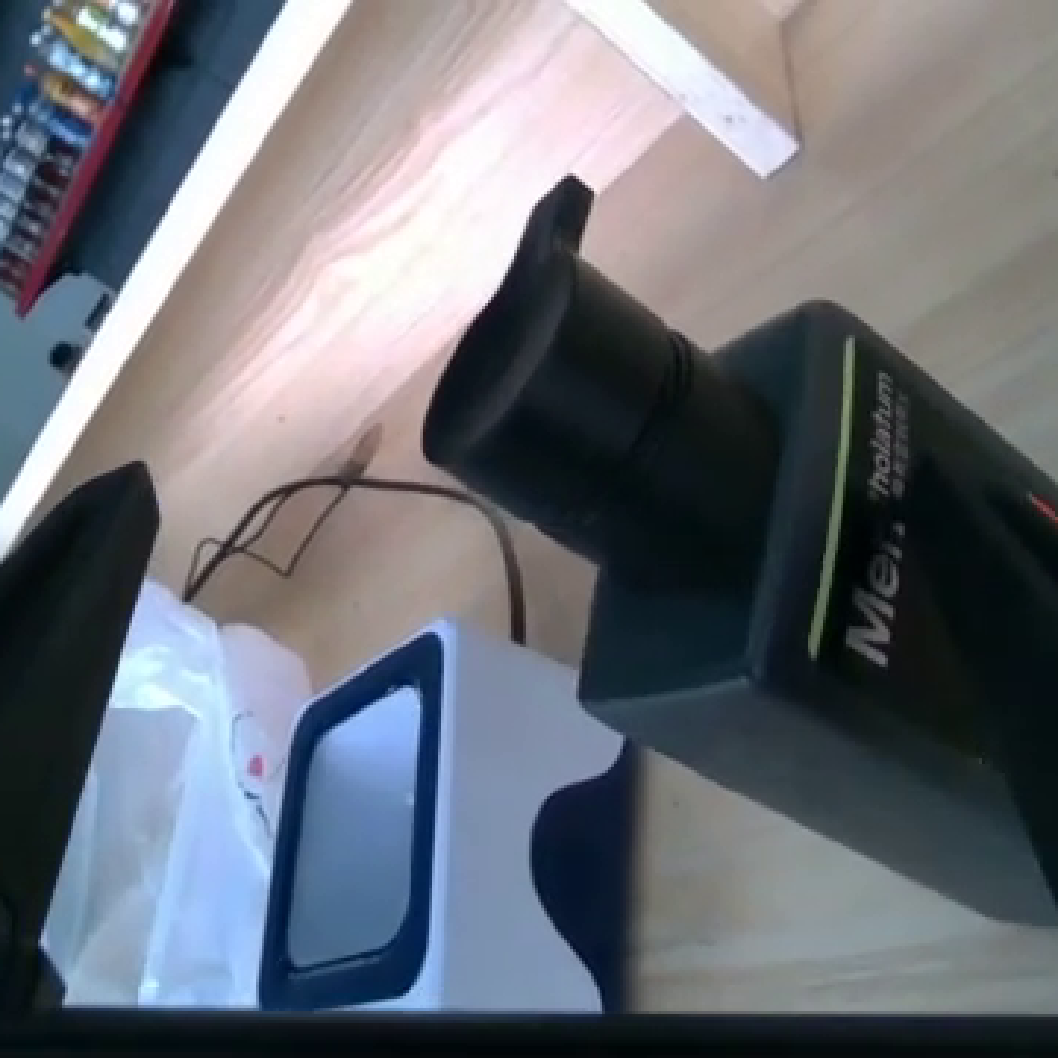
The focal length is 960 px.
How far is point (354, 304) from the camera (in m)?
0.574
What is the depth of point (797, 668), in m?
0.108
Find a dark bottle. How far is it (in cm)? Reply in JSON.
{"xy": [718, 468], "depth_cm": 11.5}
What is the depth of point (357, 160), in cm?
49.5
